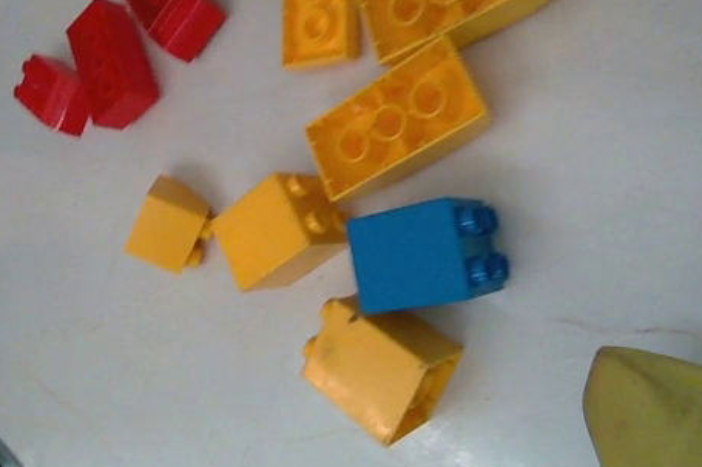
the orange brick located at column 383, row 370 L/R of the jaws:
Right
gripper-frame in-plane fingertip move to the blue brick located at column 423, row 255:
43 mm to the right and 40 mm down
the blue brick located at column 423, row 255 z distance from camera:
189 mm
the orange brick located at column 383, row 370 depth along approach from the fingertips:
74 mm
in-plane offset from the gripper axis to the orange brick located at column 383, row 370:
32 mm to the right and 76 mm down
